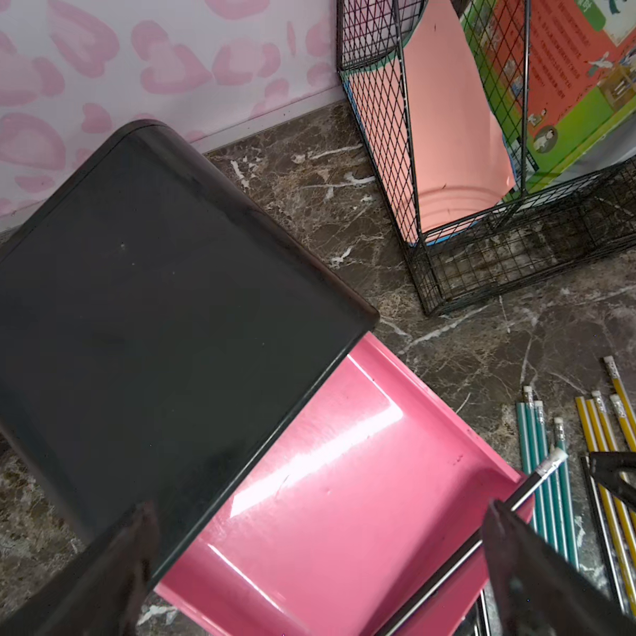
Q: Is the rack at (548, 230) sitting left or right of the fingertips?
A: Going by the photo, right.
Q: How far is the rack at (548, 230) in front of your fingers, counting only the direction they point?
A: Roughly 0.312 m.
